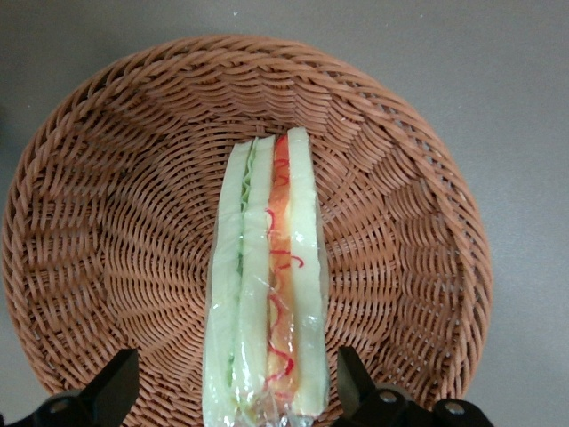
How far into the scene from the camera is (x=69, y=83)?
0.244 metres

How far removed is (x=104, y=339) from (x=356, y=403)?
0.213m

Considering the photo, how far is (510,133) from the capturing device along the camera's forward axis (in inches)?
8.61

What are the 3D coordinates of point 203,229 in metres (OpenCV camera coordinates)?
(-0.058, 0.008, 0.238)

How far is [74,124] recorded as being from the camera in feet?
0.631

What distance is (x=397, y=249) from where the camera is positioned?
0.225m

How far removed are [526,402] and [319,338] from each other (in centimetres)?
22.2

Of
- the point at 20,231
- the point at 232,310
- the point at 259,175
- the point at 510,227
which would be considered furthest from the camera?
the point at 510,227

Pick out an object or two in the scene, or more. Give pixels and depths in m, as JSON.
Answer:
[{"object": "sandwich", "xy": [265, 284], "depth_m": 0.142}]

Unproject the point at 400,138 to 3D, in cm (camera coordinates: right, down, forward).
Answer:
(5.7, -4.0, 17.2)

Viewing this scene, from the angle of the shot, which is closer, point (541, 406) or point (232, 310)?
point (232, 310)

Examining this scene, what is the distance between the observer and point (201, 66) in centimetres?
18.3

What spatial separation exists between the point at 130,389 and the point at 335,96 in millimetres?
162

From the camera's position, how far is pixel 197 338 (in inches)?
10.04

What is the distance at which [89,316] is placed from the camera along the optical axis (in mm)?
251

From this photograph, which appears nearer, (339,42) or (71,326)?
(339,42)

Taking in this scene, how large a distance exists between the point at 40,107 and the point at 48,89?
0.58 inches

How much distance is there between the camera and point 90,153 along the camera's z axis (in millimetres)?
211
